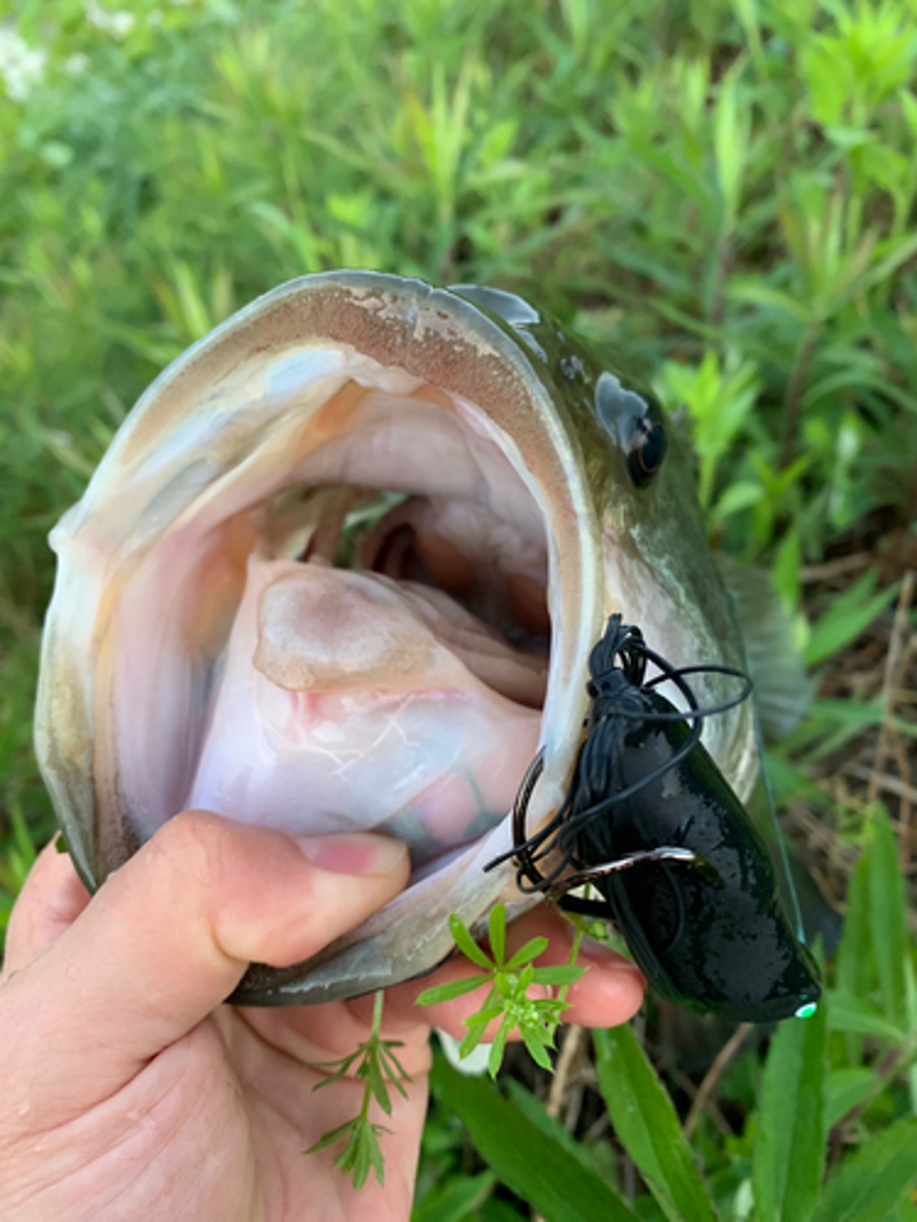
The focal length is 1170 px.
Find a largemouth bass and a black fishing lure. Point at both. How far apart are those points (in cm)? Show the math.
Largemouth bass: at (382, 639), depth ≈ 19.9 cm
Black fishing lure: at (666, 846), depth ≈ 16.6 cm
Difference across the image ≈ 5.1 cm
Depth difference = 19.9 - 16.6 = 3.3 cm
Straight-line distance = sqrt(difference across the image^2 + depth difference^2) = sqrt(5.1^2 + 3.3^2) = 6.1 cm
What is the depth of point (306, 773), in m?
0.202
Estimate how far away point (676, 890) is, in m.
0.170
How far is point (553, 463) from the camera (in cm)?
16.9
